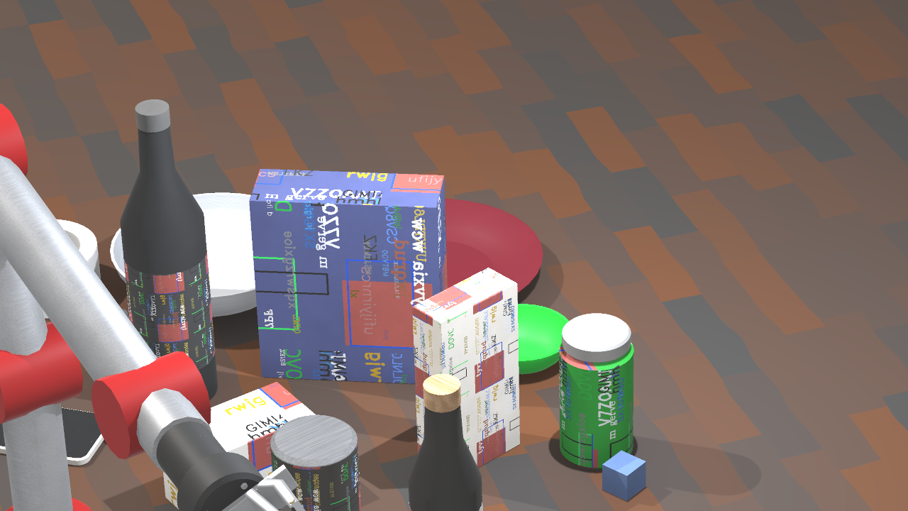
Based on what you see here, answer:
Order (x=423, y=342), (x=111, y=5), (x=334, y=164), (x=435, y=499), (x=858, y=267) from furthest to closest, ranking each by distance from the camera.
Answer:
(x=111, y=5)
(x=334, y=164)
(x=858, y=267)
(x=423, y=342)
(x=435, y=499)

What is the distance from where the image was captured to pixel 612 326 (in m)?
2.600

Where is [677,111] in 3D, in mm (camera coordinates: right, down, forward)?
(243, -157, 3198)

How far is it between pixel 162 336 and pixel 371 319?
19.4 centimetres

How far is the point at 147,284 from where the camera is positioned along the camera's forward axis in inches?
104.86

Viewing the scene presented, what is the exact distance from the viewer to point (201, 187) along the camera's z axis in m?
3.084

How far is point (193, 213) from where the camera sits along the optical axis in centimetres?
265.1

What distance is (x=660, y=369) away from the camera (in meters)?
2.774

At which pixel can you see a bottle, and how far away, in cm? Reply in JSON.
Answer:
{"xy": [444, 454], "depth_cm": 236.6}

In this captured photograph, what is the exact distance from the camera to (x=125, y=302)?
2897 mm

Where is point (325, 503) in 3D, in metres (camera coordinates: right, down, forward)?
(-0.108, 0.210, 2.495)

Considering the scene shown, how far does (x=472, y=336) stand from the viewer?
256.9 centimetres

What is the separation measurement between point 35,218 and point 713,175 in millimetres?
944

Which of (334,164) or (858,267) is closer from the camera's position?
(858,267)

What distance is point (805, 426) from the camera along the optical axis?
268.8 centimetres

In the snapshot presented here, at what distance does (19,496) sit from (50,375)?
0.130 meters

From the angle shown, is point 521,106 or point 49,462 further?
point 521,106

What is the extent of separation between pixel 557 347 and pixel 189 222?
38.4 centimetres
